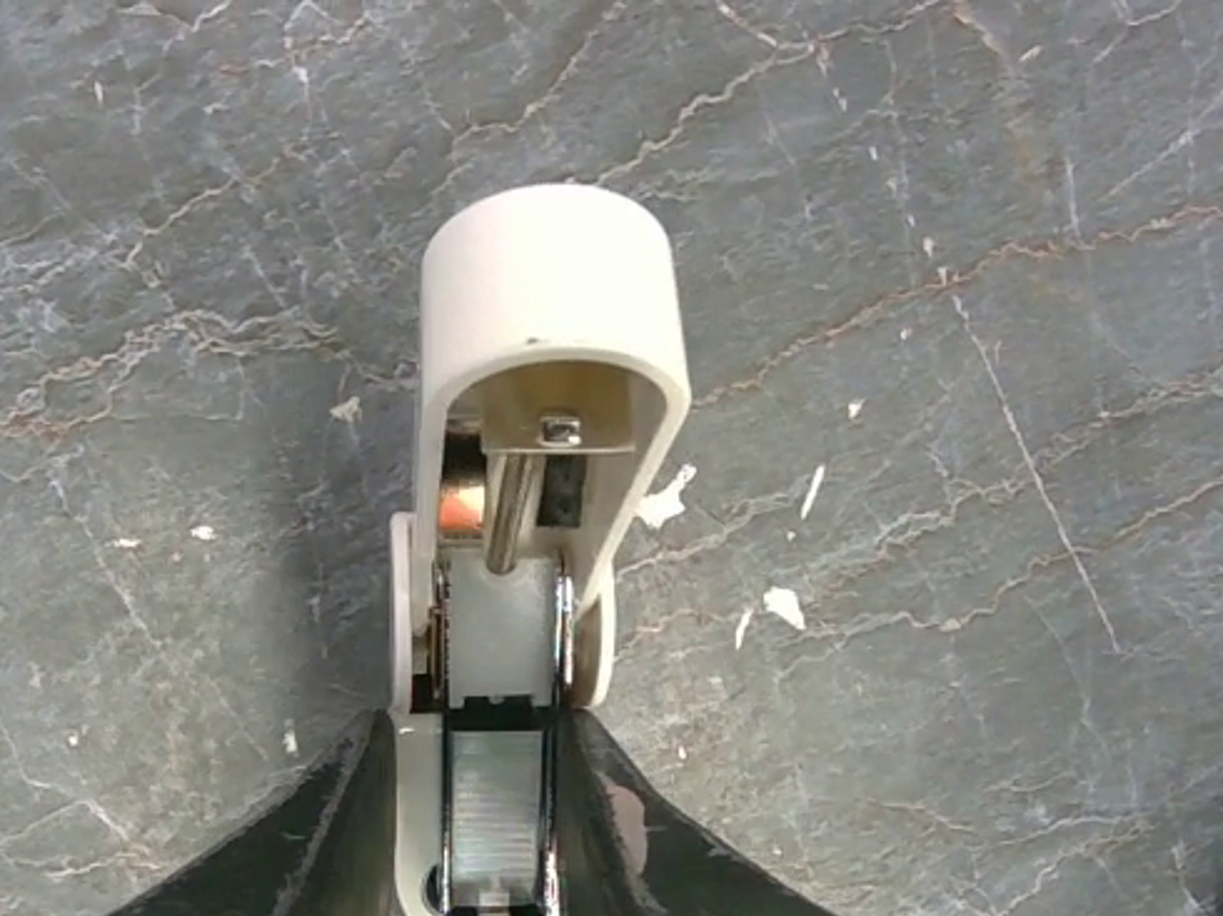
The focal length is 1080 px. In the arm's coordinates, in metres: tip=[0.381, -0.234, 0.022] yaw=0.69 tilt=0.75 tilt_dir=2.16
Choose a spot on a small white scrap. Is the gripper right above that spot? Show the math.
Small white scrap: pixel (782, 600)
Spot straight below the gripper: (472, 737)
Offset right in the image ~ 0.047 m
Offset up in the image ~ 0.017 m
Image right, in the arm's axes = (cos(yaw), sin(yaw)) = (cos(0.69), sin(0.69)) = (0.771, 0.637)
Image up, in the arm's axes = (-sin(yaw), cos(yaw)) = (-0.637, 0.771)
Move = offset right * image right + offset up * image up = 0.047 * (0.771, 0.637) + 0.017 * (-0.637, 0.771) = (0.025, 0.043) m
Goal = tip + move = (0.381, -0.234) + (0.025, 0.043) = (0.406, -0.191) m
Distance to move = sqrt(0.025**2 + 0.043**2) = 0.050 m
Lined up (within 0.02 m)? 0.050 >= 0.02, so no
